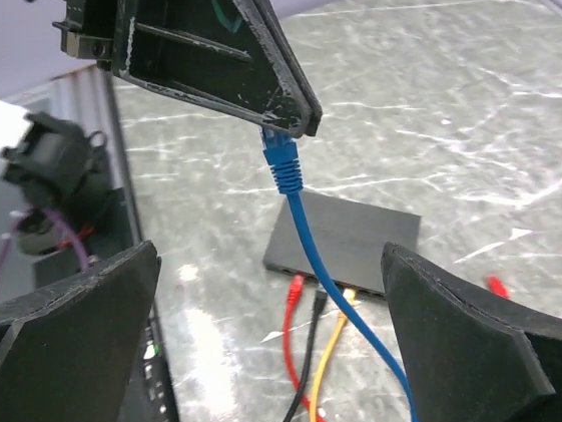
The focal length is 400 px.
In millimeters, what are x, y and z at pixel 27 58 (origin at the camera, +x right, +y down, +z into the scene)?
(-412, -248, 630)

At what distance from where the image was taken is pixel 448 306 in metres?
0.091

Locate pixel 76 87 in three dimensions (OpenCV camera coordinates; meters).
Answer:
(-0.344, -0.207, 0.655)

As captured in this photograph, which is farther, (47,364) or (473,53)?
(473,53)

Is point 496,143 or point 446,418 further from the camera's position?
point 496,143

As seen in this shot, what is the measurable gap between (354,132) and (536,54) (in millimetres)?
308

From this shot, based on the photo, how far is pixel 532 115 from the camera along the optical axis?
0.522 metres

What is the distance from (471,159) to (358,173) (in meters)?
0.145

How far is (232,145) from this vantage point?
1.828ft

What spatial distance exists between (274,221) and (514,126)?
0.343 meters

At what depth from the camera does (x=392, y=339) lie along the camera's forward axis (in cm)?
40.7

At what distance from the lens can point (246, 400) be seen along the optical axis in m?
0.396

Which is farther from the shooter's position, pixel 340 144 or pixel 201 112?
pixel 201 112

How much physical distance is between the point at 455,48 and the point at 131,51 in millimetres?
581

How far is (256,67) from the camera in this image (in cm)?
16.0

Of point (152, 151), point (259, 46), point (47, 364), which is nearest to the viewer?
point (47, 364)

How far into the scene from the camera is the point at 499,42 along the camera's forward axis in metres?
0.596

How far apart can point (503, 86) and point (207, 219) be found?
45.4cm

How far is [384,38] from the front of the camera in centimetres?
63.0

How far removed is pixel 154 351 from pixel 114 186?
0.233 metres

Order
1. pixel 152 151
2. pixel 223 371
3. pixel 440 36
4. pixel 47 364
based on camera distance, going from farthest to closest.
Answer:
pixel 440 36, pixel 152 151, pixel 223 371, pixel 47 364

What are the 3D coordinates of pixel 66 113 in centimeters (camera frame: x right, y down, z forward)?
(-34.5, -15.6, 62.6)

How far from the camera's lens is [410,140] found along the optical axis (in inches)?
20.67
